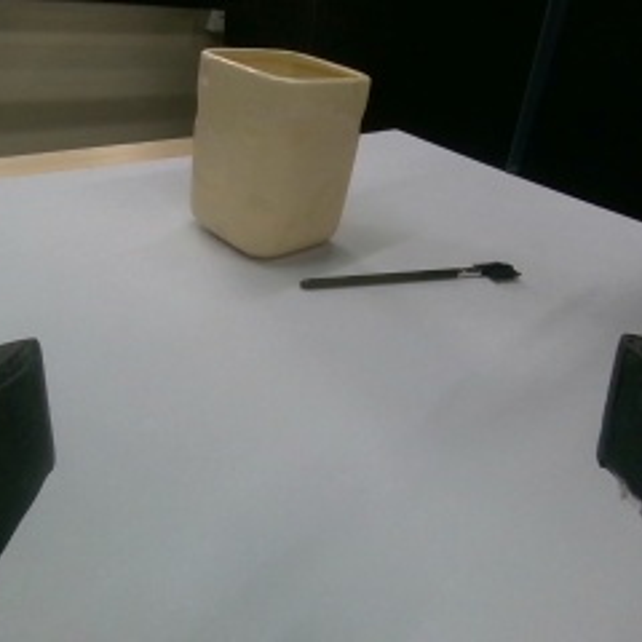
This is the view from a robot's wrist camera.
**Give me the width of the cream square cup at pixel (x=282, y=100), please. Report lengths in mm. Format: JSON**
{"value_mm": 99}

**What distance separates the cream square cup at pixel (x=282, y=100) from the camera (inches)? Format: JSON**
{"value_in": 12.1}

